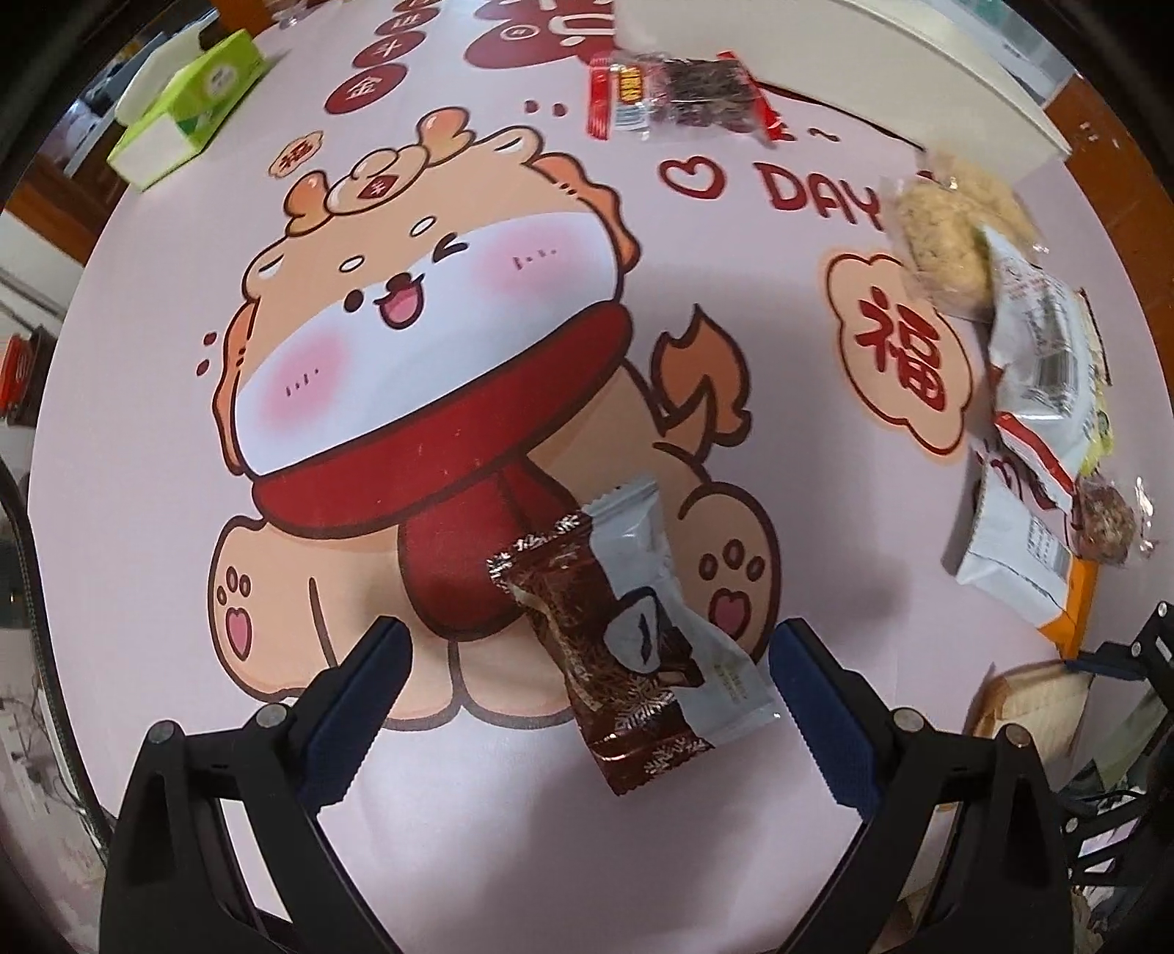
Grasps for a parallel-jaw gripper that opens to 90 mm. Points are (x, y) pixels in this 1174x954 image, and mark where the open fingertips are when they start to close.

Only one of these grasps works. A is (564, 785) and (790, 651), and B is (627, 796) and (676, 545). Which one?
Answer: A

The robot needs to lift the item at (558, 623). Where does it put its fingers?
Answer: [[528, 672], [710, 575]]

